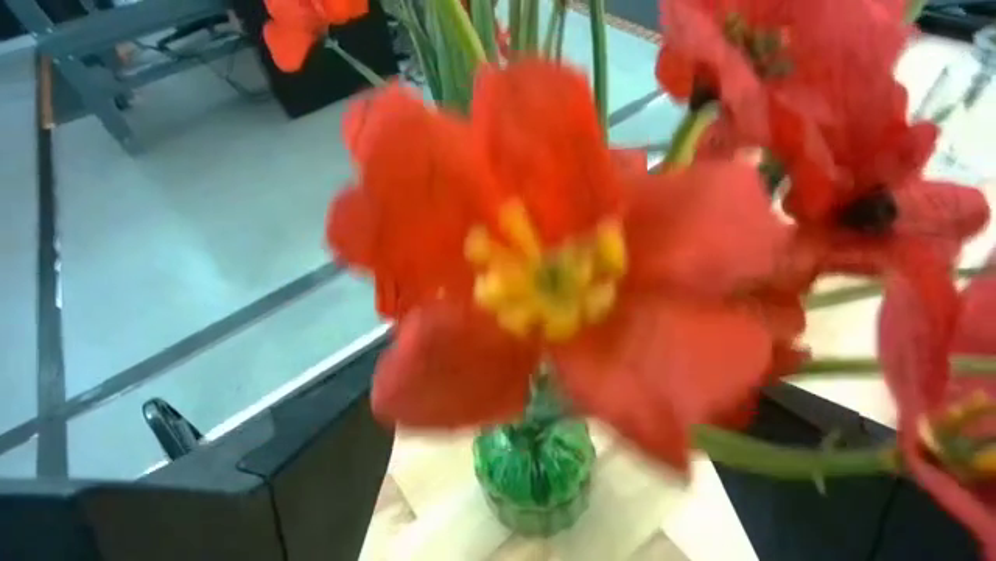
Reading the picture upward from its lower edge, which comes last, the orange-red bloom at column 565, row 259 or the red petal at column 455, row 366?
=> The orange-red bloom.
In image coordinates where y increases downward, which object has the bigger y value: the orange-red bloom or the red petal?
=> The red petal.
